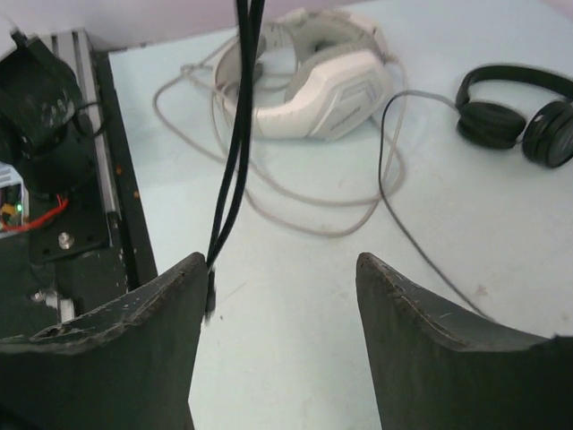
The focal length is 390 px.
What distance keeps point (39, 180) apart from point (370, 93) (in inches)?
13.35

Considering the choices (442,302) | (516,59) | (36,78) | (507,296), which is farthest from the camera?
(516,59)

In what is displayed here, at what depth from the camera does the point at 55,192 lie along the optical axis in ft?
1.25

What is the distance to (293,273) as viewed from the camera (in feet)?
1.17

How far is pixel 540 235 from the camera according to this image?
1.255 ft

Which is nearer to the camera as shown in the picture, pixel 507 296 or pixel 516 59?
pixel 507 296

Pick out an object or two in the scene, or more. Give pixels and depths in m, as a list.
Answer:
- white headphones [329, 75]: 0.377 m

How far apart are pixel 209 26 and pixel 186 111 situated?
260mm

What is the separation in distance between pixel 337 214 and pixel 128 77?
0.35 metres

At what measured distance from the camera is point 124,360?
73 millimetres

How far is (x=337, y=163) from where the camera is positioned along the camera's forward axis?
0.43 metres

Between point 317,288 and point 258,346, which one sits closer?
point 258,346

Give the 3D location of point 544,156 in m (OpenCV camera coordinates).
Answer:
(0.271, -0.062, 0.405)

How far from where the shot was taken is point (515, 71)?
0.51 metres

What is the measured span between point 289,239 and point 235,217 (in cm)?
5.7

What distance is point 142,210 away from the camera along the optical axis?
0.40 meters

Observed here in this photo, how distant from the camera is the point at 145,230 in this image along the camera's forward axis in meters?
0.39

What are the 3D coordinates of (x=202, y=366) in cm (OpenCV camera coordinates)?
(-6.7, 12.2, 30.8)
